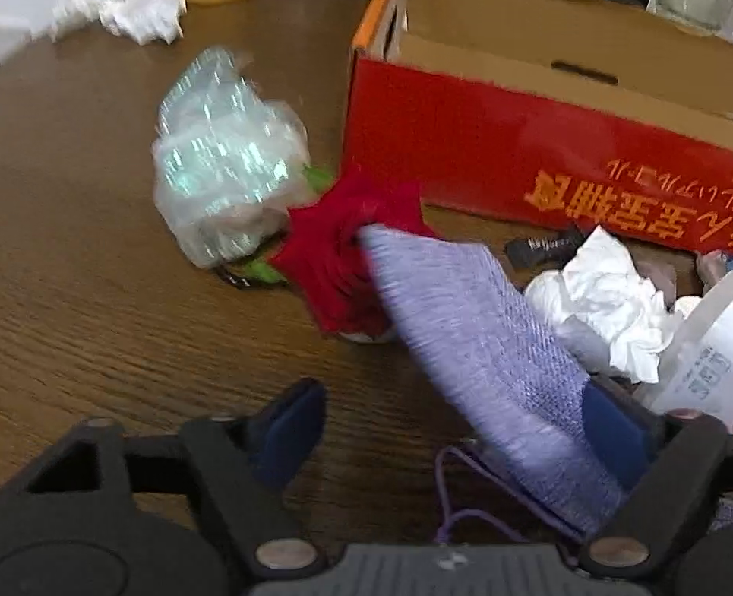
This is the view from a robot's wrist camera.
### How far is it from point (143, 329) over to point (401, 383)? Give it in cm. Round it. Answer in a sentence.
Taking depth into account, point (143, 329) and point (401, 383) are 10 cm apart.

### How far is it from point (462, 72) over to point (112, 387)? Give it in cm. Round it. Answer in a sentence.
Taking depth into account, point (462, 72) and point (112, 387) are 31 cm apart.

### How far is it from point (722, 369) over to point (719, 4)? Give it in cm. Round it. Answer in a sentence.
Taking depth into account, point (722, 369) and point (719, 4) are 53 cm apart.

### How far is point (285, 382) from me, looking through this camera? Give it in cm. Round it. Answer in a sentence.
The range from the camera to point (285, 382) is 19 cm.

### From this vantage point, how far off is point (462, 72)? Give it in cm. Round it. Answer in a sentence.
Point (462, 72) is at a depth of 38 cm.

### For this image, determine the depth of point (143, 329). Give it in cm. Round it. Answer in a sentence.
Point (143, 329) has a depth from the camera of 20 cm.

